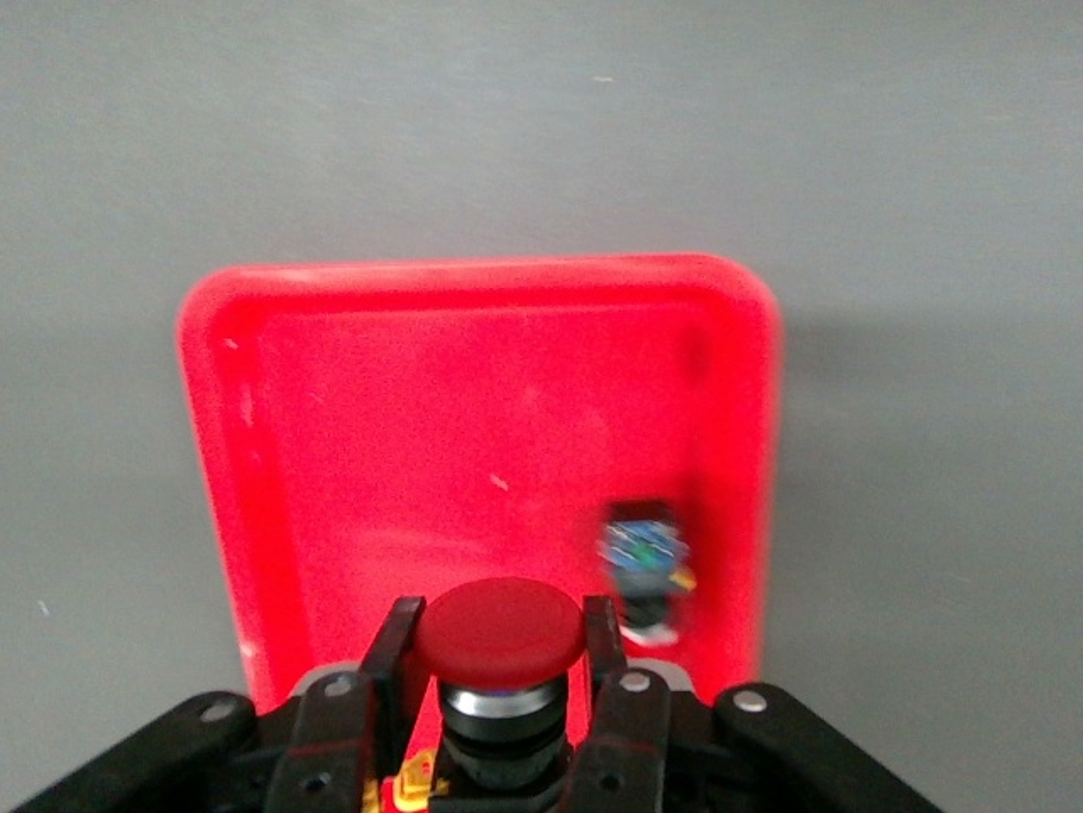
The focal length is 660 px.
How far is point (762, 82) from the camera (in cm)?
27.6
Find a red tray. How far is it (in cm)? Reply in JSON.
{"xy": [418, 427], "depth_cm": 32.8}
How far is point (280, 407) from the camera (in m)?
0.328
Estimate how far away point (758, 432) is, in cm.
29.2
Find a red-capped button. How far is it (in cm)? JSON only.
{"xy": [494, 634], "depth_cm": 13.9}
